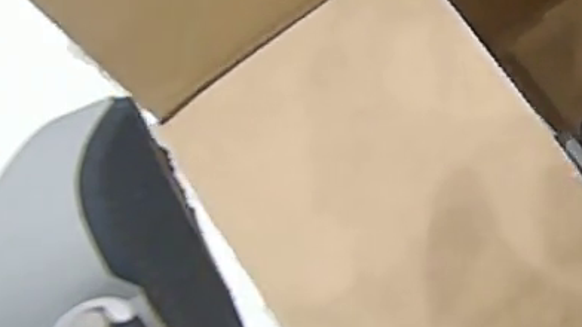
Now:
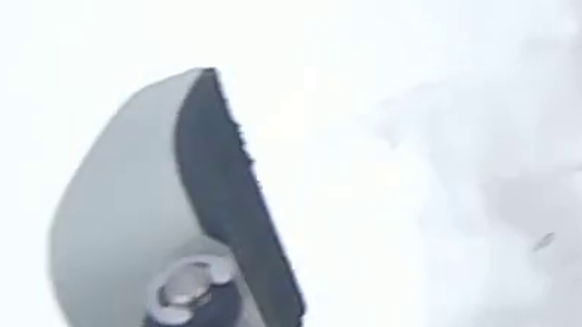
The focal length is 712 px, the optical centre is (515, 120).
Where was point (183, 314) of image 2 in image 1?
moved
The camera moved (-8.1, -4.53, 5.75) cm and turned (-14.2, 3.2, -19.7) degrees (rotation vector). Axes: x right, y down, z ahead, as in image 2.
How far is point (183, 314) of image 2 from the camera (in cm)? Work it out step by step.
Same point in image 1: it moved, so can't triangulate
Depth ≈ 8.1 cm
